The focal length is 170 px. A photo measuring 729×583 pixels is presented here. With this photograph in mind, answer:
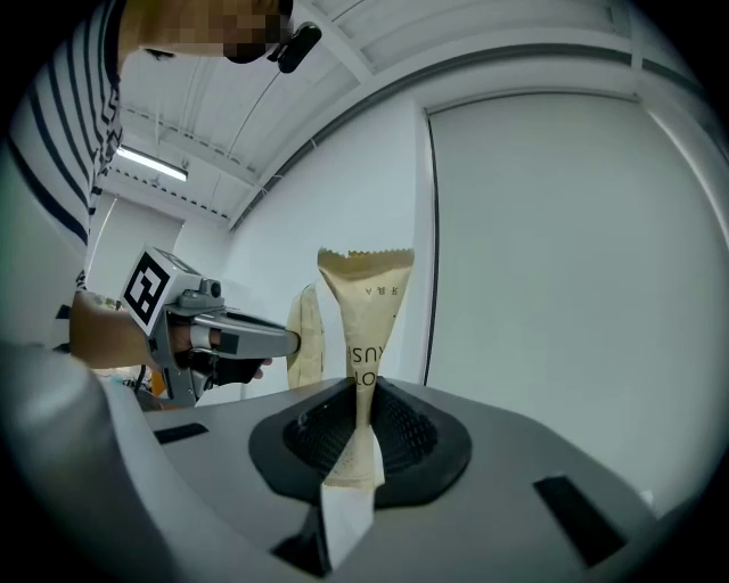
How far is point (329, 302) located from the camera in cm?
58.7

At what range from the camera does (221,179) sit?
185.7 cm

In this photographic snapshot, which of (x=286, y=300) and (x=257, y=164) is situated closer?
(x=286, y=300)

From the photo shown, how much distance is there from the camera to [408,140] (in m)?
0.565

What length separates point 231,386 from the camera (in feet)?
2.800

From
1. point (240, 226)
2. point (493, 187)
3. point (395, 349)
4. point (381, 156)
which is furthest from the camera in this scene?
point (240, 226)

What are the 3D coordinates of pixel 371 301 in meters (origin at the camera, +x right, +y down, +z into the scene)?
(0.003, 0.004, 0.084)

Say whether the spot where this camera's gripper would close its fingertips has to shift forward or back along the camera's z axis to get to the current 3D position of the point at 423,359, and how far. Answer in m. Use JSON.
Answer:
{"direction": "forward", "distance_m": 0.387}

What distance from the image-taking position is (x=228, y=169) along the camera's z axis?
1.542 meters

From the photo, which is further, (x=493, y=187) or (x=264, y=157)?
(x=264, y=157)

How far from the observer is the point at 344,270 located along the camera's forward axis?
0.281ft

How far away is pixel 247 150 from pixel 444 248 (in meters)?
2.398

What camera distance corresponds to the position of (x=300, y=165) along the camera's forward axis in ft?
4.542

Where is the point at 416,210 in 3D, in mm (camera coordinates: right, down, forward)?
(154, -247, 479)

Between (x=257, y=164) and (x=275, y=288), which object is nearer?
(x=275, y=288)

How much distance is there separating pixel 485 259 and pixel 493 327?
8.15 inches

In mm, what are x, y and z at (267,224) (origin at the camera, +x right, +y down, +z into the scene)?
(-896, -615, 1393)

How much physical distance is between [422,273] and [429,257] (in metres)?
0.094

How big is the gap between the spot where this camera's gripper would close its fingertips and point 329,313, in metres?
0.478

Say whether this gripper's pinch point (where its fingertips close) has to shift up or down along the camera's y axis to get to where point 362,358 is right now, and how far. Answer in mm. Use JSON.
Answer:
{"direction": "up", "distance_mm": 20}

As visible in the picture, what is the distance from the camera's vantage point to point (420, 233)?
19.89 inches

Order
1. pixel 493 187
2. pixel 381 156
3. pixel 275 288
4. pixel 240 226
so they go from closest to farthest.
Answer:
pixel 493 187
pixel 381 156
pixel 275 288
pixel 240 226

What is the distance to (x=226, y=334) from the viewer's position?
125 mm

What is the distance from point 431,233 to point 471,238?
14.1 cm

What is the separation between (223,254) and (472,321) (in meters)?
4.103

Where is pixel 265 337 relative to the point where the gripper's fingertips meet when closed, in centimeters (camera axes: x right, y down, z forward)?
(-8.6, -1.0, 3.9)

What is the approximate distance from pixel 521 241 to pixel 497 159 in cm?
39.5
